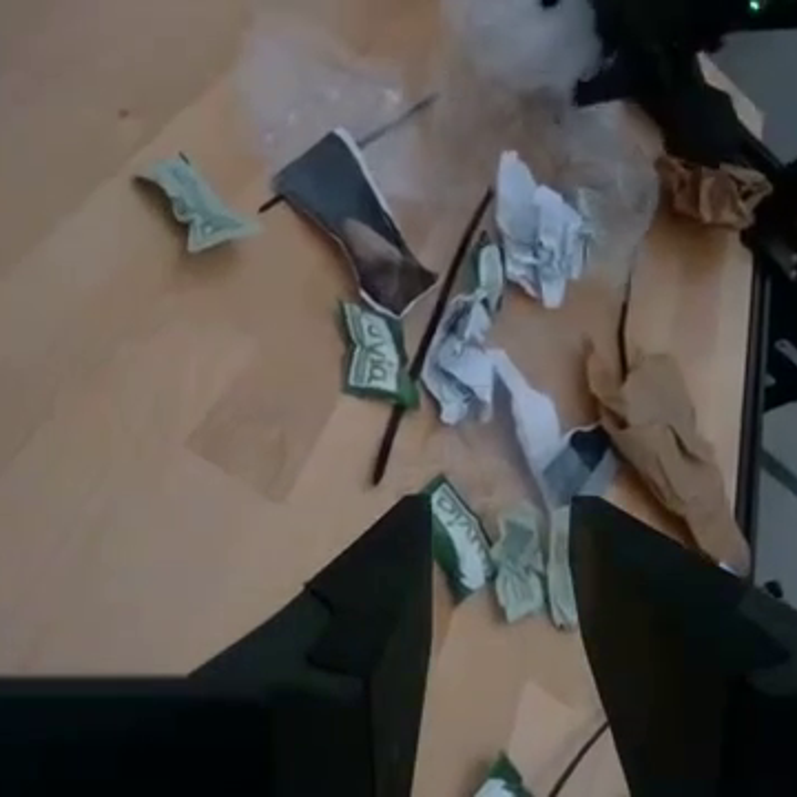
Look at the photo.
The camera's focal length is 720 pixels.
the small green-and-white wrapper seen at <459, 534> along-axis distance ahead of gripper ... 17.1 centimeters
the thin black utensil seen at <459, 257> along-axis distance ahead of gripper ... 29.8 centimeters
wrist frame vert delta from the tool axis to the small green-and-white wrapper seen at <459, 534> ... down by 10.0 centimeters
